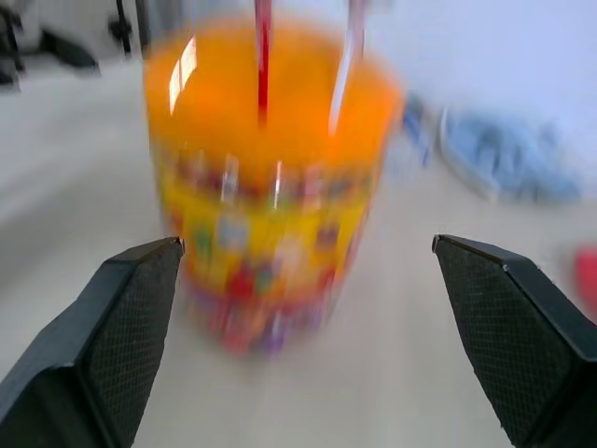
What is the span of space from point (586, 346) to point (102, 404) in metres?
0.077

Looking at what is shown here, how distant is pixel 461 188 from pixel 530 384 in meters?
0.433

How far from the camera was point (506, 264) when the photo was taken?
0.072 metres

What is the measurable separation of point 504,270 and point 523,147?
1.646ft

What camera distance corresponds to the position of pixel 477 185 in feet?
1.471

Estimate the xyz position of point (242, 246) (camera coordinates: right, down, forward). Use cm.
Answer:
(-2.5, 1.1, 18.1)

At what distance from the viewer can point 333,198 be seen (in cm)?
16.7

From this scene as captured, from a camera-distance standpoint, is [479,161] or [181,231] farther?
[479,161]

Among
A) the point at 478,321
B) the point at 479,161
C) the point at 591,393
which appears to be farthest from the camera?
the point at 479,161

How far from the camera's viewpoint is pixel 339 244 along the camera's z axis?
0.633 feet

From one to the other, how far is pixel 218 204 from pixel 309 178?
44mm

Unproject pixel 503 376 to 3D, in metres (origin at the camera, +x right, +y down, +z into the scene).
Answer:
(0.041, 0.030, 0.070)

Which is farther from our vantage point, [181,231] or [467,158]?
[467,158]

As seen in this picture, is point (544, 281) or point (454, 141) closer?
point (544, 281)

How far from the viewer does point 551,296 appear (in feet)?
0.213

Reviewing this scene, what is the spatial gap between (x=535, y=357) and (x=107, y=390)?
7.3 centimetres

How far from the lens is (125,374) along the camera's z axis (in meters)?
0.066

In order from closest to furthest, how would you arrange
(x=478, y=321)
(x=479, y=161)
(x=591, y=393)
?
1. (x=591, y=393)
2. (x=478, y=321)
3. (x=479, y=161)

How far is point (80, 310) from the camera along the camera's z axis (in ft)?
0.203

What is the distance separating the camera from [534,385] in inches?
2.46

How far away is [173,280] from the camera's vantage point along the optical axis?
0.322ft

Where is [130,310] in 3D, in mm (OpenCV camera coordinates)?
(-30, 16, 68)

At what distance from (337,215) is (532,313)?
0.116 metres
